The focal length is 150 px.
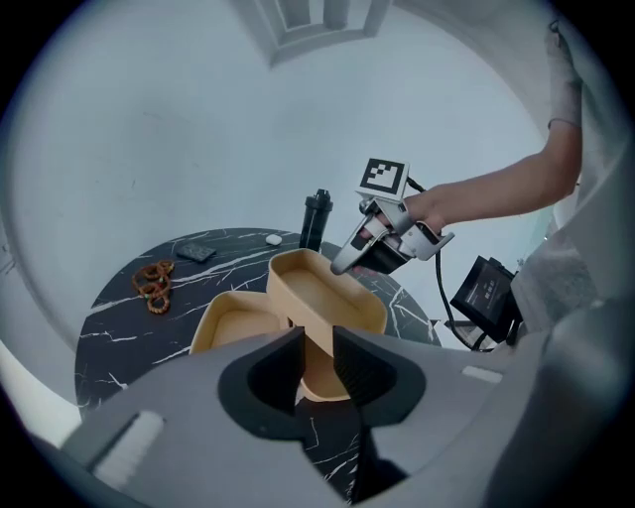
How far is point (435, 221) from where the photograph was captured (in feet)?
0.587

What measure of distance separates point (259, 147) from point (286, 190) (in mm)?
287

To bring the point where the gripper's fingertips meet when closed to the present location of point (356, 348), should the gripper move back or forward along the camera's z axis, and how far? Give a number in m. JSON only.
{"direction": "back", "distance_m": 0.033}

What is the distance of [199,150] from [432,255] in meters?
0.694

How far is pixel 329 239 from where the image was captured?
909mm

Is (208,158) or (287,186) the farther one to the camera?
(287,186)

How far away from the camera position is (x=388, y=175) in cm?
17.5

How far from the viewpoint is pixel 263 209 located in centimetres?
82.9

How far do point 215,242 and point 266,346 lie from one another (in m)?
0.477

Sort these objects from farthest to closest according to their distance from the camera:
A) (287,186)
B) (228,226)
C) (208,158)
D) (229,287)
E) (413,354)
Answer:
(287,186) > (228,226) > (208,158) > (229,287) > (413,354)

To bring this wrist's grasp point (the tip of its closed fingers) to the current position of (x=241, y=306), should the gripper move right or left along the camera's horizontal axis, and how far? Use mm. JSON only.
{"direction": "left", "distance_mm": 138}

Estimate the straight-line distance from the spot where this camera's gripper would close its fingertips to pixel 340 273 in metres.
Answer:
0.130

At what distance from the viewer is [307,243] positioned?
19.46 inches

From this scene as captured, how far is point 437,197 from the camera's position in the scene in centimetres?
17.3

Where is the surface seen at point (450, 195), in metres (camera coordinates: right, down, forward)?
(0.192, -0.084, 0.164)

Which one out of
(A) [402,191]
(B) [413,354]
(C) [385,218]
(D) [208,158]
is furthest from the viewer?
(D) [208,158]

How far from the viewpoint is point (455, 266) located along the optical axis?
3.019 feet

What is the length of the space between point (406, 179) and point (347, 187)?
26.33 inches

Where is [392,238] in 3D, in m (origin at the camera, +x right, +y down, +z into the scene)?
(0.116, -0.025, 0.215)

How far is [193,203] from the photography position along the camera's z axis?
1.420 feet

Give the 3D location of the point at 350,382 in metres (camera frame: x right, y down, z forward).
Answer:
(0.023, 0.087, 0.082)

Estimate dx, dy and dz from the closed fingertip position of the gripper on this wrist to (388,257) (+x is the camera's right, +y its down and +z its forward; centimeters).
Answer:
(11.0, -4.9, 12.3)

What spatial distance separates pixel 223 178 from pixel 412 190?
977 mm

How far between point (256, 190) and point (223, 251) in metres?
0.526

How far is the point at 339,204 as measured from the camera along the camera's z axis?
32.15 inches

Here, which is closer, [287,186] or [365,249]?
[365,249]

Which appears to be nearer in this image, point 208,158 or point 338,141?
point 208,158
